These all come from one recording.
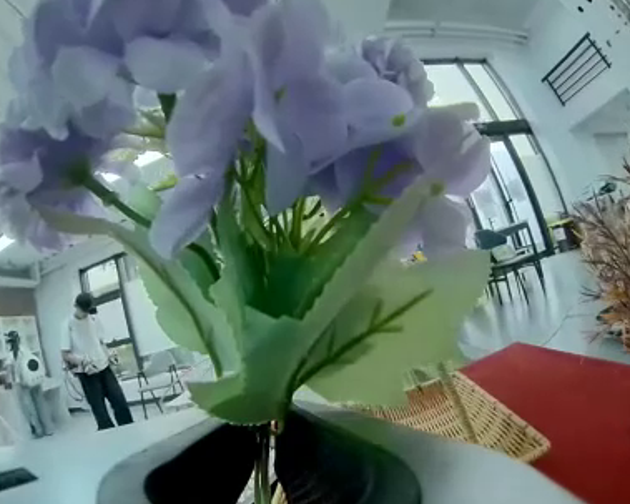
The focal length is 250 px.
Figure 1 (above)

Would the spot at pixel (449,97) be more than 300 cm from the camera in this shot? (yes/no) Yes.
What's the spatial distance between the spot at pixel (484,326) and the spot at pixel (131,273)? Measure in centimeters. ~503 cm.
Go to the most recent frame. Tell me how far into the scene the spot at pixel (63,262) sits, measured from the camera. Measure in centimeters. ~319 cm.
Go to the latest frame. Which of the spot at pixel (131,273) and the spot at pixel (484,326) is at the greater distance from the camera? The spot at pixel (131,273).
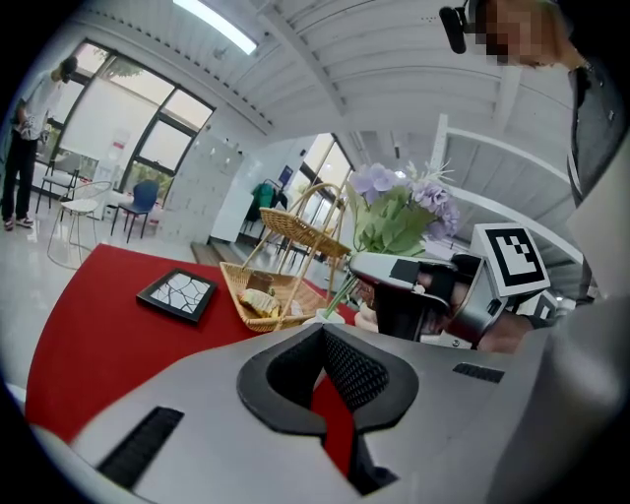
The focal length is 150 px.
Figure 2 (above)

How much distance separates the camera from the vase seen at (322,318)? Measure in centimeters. ~16 cm.
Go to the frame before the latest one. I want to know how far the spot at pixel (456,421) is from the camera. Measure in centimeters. ~28 cm.
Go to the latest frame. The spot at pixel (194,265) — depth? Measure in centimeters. ~34 cm.
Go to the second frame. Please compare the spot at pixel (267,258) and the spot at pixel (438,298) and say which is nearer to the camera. The spot at pixel (438,298).
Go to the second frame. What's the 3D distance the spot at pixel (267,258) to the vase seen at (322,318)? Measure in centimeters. ~351 cm.
